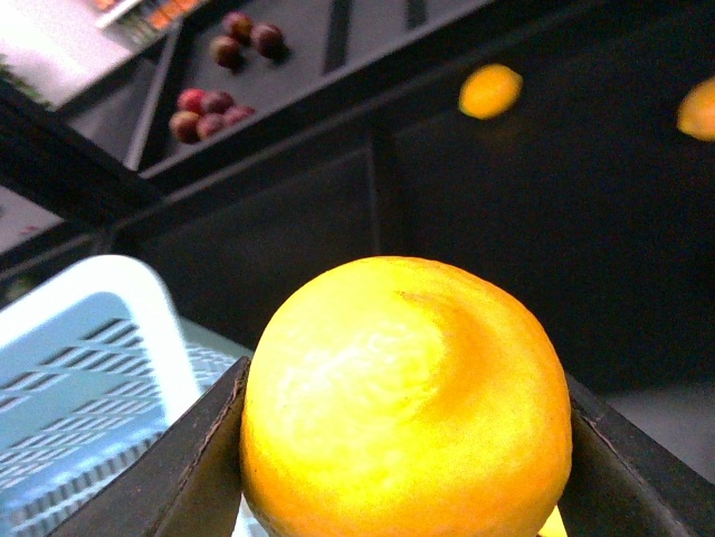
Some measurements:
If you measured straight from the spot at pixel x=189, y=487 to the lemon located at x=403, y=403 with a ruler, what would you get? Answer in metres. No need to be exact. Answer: 0.03 m
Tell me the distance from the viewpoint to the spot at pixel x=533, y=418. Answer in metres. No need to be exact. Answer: 0.07 m
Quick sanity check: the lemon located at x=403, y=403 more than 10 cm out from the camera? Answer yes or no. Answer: No
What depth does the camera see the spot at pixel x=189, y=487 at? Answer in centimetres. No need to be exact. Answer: 6 cm
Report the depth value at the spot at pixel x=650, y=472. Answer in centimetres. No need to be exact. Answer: 7 cm
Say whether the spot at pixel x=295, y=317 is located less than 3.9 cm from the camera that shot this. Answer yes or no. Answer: No
